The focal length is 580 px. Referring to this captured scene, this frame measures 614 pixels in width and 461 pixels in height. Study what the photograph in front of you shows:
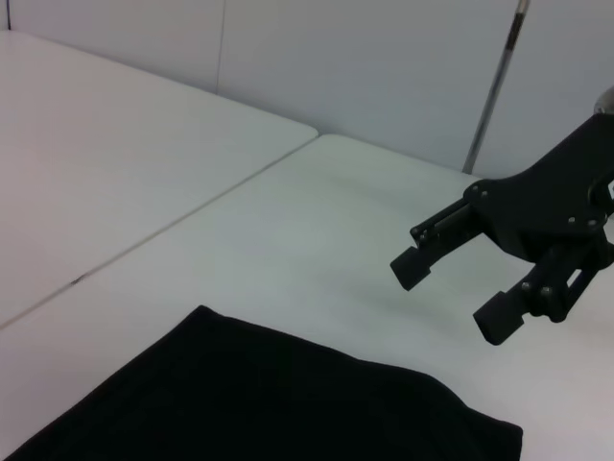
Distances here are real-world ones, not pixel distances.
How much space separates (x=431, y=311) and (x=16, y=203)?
354mm

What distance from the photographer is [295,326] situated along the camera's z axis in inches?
16.41

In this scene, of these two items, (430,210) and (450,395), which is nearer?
(450,395)

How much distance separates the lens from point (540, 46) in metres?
0.663

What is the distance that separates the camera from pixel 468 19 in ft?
2.229

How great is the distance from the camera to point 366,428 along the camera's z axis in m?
0.337

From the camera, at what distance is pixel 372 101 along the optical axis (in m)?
0.760

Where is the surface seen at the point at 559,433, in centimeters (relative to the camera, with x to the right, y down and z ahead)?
(16.2, 12.5, 36.9)

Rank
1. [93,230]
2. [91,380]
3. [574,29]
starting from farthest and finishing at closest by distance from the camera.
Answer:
[574,29]
[93,230]
[91,380]

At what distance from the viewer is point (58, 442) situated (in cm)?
29.8

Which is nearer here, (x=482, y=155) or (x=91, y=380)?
(x=91, y=380)

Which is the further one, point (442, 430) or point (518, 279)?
point (518, 279)

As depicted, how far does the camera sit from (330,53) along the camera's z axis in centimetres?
75.6

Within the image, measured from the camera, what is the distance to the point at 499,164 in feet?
2.406

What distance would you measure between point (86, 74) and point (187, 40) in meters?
0.146

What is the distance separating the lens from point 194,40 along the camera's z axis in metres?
0.820

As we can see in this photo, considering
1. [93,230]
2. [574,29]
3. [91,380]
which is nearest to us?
[91,380]

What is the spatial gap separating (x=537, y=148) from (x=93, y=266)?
0.531 metres

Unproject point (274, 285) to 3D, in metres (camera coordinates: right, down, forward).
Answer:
(-0.020, 0.041, 0.456)

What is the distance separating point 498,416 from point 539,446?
0.093ft

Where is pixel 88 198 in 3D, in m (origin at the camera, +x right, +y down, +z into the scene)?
(-0.188, -0.031, 0.523)

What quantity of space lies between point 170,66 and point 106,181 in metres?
0.351

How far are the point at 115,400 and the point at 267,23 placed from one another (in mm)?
580
